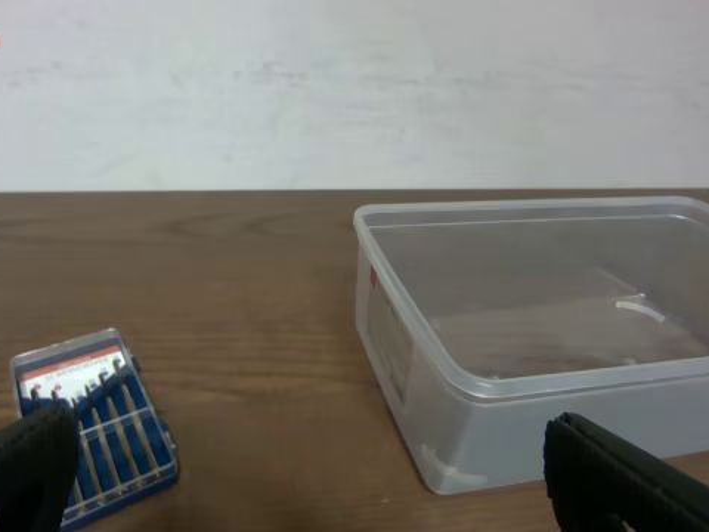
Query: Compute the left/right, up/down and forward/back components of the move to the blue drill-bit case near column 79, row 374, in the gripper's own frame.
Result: 15.7 centimeters left, 13.4 centimeters down and 18.4 centimeters forward.
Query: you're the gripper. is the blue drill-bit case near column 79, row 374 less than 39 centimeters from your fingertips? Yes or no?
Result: Yes.
